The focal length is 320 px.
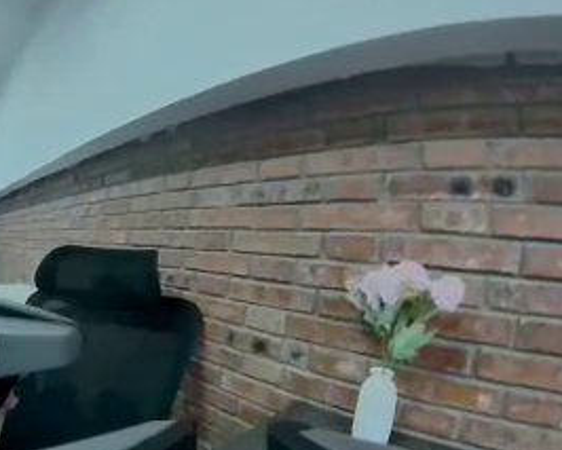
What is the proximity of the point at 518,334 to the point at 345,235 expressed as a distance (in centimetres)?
35.4

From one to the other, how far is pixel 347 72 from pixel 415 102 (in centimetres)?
14.3

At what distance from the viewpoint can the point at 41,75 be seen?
1.646 meters

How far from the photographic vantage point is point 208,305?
31.59 inches

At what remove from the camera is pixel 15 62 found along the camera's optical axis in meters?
2.359

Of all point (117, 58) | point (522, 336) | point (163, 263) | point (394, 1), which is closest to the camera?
point (522, 336)

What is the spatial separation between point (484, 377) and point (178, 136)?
3.237 feet

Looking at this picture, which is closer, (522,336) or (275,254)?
(522,336)

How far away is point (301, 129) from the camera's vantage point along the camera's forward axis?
72.7cm

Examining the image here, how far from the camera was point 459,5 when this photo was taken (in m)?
0.437

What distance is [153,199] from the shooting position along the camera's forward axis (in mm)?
997

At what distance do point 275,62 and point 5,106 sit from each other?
3.178 metres

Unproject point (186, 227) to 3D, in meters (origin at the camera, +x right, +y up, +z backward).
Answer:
(-0.269, -0.003, -0.889)

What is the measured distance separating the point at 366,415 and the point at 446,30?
2.047 feet

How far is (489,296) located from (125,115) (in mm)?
1033

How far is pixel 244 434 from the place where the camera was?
451mm

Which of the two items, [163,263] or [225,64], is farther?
[163,263]

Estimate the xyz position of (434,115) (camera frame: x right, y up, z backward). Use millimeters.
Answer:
(288, 207, -576)

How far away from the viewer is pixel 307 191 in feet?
2.291

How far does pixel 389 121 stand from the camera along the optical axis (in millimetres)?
622

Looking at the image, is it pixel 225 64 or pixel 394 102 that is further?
pixel 225 64

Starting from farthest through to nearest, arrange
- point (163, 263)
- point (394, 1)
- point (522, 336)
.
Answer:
point (163, 263) → point (394, 1) → point (522, 336)

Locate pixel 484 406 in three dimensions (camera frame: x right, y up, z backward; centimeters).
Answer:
(35.4, -29.1, -44.9)
